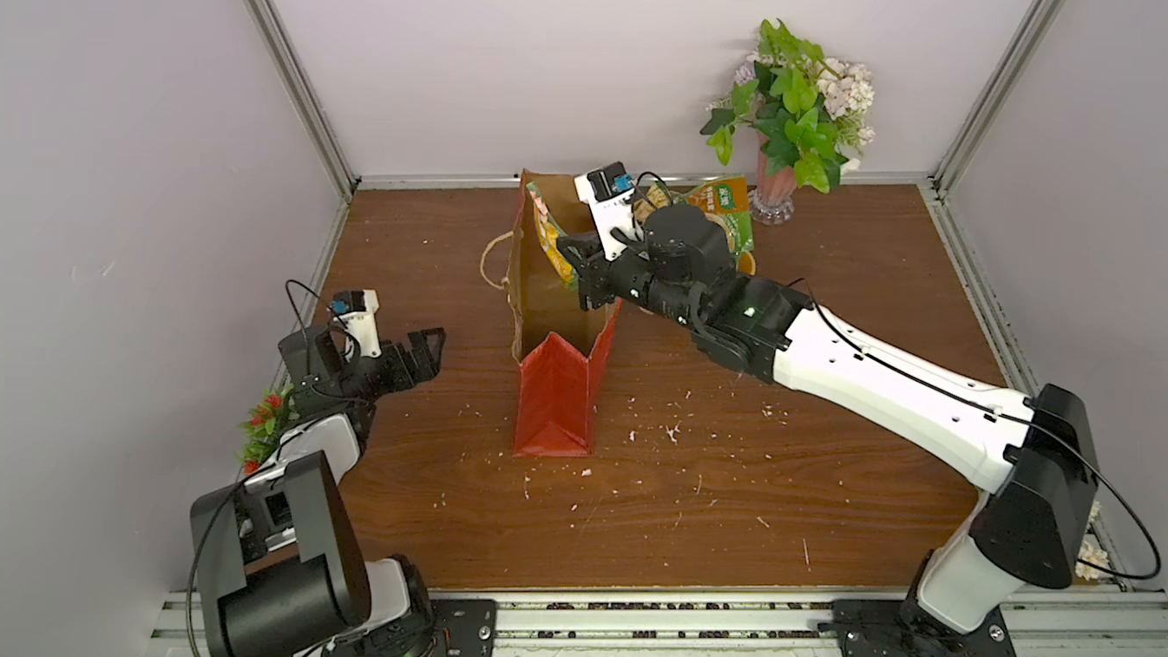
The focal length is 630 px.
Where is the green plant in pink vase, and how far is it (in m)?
(805, 107), 0.903 m
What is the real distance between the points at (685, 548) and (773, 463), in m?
0.17
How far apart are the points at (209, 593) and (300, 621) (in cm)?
6.5
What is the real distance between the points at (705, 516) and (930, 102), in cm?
81.5
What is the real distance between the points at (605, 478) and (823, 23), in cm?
76.1
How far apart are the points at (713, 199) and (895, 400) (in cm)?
61.9
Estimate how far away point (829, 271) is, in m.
1.11
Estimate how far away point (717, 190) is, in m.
1.07
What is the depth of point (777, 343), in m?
0.52
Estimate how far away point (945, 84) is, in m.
1.10
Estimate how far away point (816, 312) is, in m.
0.54
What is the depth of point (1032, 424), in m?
0.44
